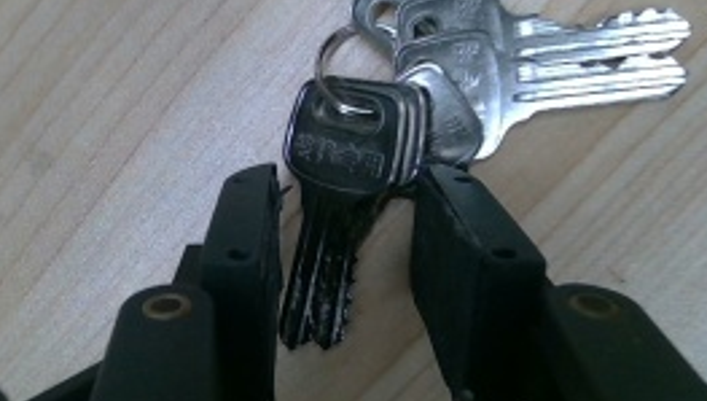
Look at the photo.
- less depth (the spot at pixel (450, 337) vs the spot at pixel (657, 189)): the spot at pixel (450, 337)
- depth of the spot at pixel (630, 283): 113 millimeters
- the spot at pixel (103, 146) vs the spot at pixel (224, 195) closest: the spot at pixel (224, 195)
- viewer distance to the spot at pixel (563, 17): 112 millimeters
